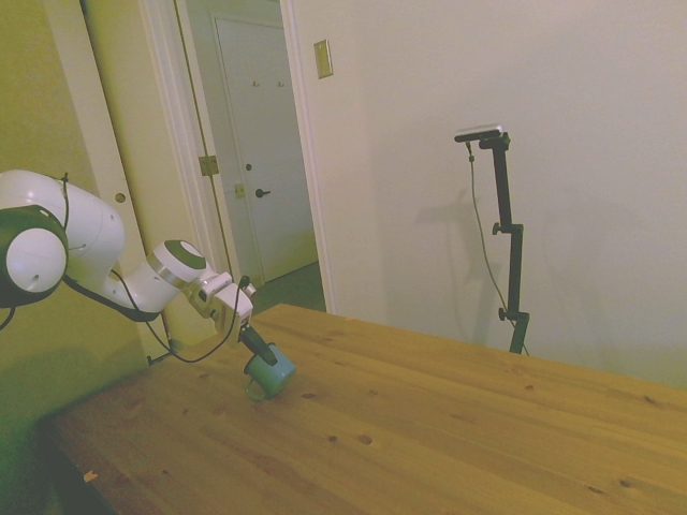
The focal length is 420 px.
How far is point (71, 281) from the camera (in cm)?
65.4
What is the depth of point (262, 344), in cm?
87.7
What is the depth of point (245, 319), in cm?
88.4
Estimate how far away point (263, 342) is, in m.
0.880
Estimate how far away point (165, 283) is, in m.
0.812
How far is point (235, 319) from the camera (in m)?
0.846
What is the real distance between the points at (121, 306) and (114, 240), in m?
0.194
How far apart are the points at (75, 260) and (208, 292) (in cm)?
27.1
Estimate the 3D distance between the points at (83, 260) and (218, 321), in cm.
36.4
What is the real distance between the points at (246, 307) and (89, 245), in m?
0.309
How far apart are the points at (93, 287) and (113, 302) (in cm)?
7.3
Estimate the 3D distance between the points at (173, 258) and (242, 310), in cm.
16.4
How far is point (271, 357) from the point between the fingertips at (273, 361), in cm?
1.4
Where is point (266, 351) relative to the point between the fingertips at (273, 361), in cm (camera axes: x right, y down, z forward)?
-1.2, -2.2, -0.8
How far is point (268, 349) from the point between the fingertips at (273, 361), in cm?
2.7
